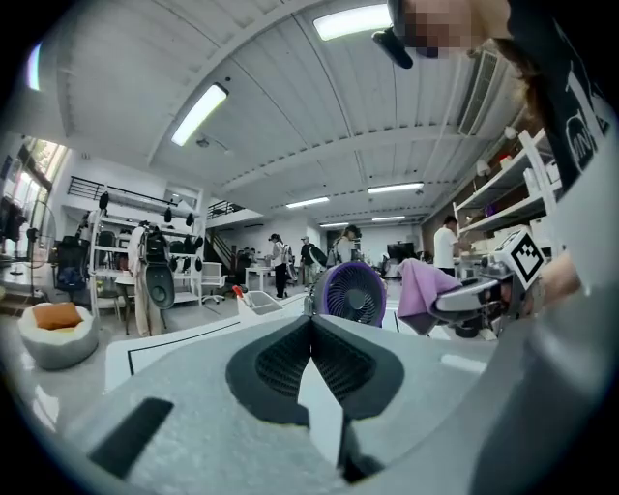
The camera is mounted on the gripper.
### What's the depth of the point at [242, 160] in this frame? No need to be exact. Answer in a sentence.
The z-distance from the camera to the point at [242, 160] is 262 centimeters.

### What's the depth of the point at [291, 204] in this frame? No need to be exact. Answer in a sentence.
The z-distance from the camera to the point at [291, 204] is 409 centimeters.

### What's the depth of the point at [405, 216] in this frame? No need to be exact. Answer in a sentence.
The z-distance from the camera to the point at [405, 216] is 486 centimeters.

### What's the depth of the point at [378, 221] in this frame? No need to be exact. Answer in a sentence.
The z-distance from the camera to the point at [378, 221] is 534 centimeters.

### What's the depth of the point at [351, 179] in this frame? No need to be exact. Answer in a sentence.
The z-distance from the camera to the point at [351, 179] is 341 centimeters.

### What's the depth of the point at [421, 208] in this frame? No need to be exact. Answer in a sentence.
The z-distance from the camera to the point at [421, 208] is 470 centimeters.

